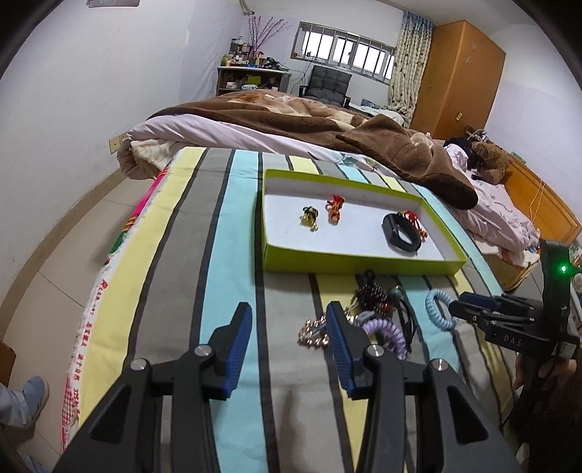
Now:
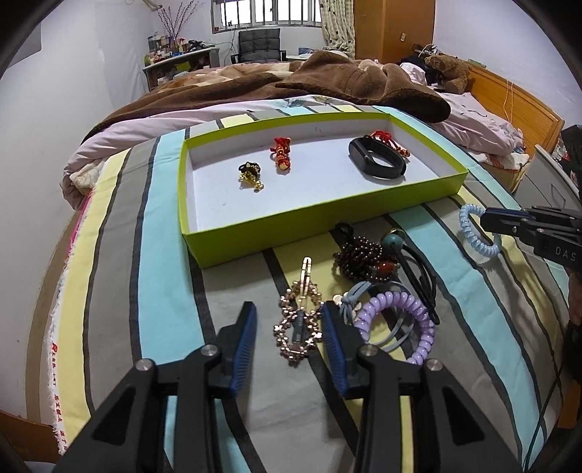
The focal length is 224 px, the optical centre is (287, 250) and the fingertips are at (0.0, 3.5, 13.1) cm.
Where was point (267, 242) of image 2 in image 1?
[314, 269]
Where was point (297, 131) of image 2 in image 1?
[349, 193]
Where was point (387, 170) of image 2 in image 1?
[405, 245]
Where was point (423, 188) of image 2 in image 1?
[428, 265]
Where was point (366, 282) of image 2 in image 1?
[372, 311]
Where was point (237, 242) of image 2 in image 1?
[299, 263]
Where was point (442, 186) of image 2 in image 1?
[442, 266]
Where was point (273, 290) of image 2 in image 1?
[310, 301]
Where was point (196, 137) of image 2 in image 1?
[275, 170]
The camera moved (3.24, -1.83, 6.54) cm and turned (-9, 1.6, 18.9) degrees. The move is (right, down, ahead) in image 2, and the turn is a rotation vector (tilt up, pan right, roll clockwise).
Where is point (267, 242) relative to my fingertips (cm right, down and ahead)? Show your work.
In image 1: (314, 269)
Lens distortion: small
With the camera's turn undone = (314, 269) rotated by (9, -1.6, -18.9) degrees = (307, 226)
Disparity in x = 307 - 267 = 40 px
Pixels from centre = 307 - 287 = 20 px
Depth = (focal length * move right - pixels from centre * move ahead) / disparity = (224 * 3.24 - 20 * 6.54) / 40 = (725.76 - 130.8) / 40 = 594.96 / 40 = 14.9 cm
Right of the camera = (x - centre x) * depth / focal length = (267 - 287) * 14.9 / 224 = -1.3 cm
Down from the camera = (y - centre y) * depth / focal length = (242 - 250) * 14.9 / 224 = -0.5 cm
Offset = (right, down, depth) - fingertips = (-1.3, -0.5, 14.9) - (0.0, 3.5, 13.1) = (-1.3, -4.0, 1.8) cm
Between the fingers? no
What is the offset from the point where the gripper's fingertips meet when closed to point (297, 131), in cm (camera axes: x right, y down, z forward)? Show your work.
In image 1: (349, 193)
Lens distortion: too large to triangulate
Estimated depth ≈ 24.1 cm
Right of the camera ≈ 1.2 cm
Down from the camera ≈ -14.2 cm
Offset = (right, down, depth) - fingertips = (1.2, -14.2, 24.1) - (0.0, 3.5, 13.1) = (1.2, -17.7, 11.0) cm
Between the fingers? no
